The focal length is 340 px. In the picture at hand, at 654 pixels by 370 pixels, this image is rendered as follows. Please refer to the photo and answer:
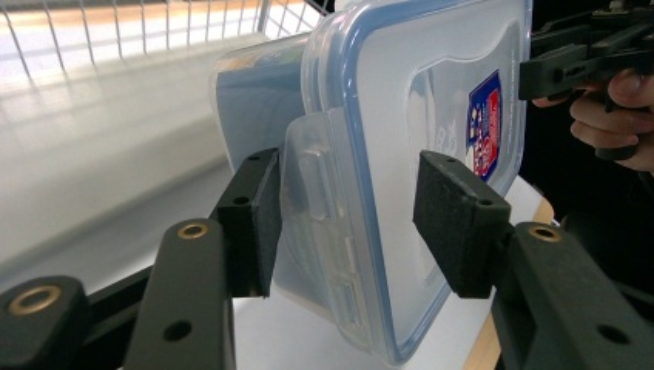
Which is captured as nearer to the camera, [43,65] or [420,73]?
[420,73]

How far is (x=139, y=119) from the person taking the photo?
290 mm

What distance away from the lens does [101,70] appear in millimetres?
309

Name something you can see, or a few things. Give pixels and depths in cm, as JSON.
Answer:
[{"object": "container", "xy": [401, 154], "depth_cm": 13.1}]

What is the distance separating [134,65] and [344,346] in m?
0.32

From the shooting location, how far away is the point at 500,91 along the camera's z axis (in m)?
0.21

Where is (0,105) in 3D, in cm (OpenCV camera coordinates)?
(-24.6, -6.0, 25.1)

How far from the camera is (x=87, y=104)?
28.0 centimetres

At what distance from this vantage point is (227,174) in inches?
12.04

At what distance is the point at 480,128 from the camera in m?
0.20

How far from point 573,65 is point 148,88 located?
334 mm

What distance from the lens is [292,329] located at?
0.24 metres

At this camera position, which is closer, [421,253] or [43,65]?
[421,253]

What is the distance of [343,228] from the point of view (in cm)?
10.8

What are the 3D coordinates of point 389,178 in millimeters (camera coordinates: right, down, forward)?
(23, -3, 122)

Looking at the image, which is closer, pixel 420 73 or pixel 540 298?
pixel 540 298

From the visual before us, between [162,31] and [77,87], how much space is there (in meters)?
0.14

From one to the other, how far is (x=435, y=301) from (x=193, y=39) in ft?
1.28
